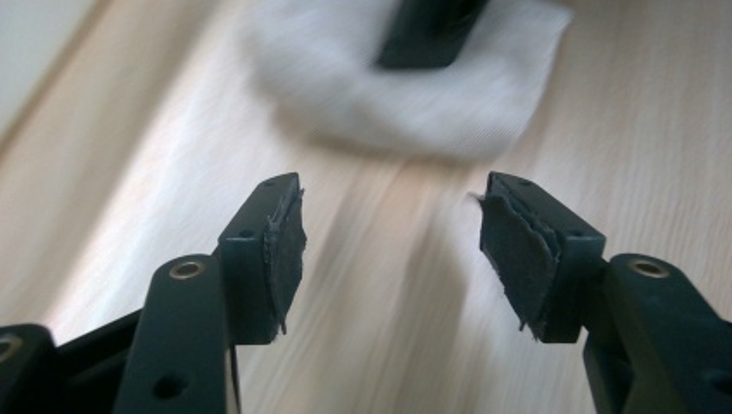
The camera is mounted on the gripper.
Farther one, the spot at pixel <529, 256> or the blurred sock at pixel <346, 78>?
Answer:
The blurred sock at pixel <346, 78>.
farther from camera: the spot at pixel <439, 340> or the spot at pixel <675, 57>?
Answer:
The spot at pixel <675, 57>.
From the spot at pixel <689, 131>, how far is the blurred sock at pixel <346, 78>? Round it.
Answer:
13 cm.
